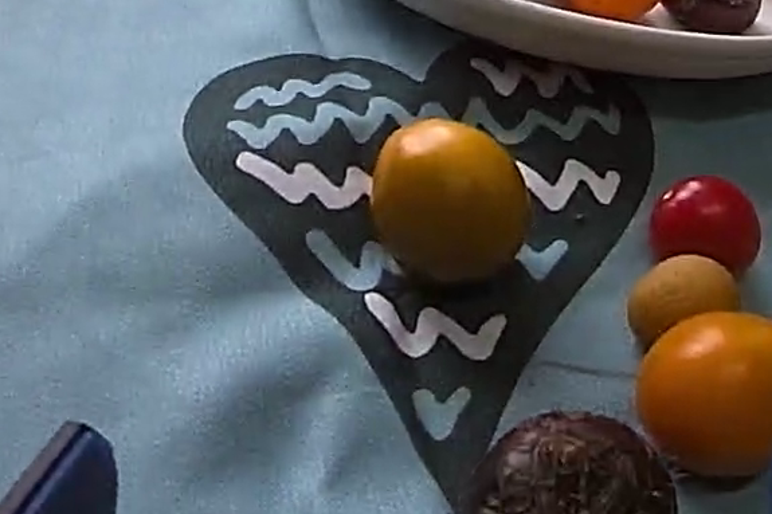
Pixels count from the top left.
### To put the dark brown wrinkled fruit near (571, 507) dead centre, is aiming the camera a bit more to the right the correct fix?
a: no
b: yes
b

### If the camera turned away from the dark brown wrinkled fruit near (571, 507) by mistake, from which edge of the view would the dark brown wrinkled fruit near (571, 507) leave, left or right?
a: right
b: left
a

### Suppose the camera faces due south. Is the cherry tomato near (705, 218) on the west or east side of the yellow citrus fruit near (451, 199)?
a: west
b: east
a

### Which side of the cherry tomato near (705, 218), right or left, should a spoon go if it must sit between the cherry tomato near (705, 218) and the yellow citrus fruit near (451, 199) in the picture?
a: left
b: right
a

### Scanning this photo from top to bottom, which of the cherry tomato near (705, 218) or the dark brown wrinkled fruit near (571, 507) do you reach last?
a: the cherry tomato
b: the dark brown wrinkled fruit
b

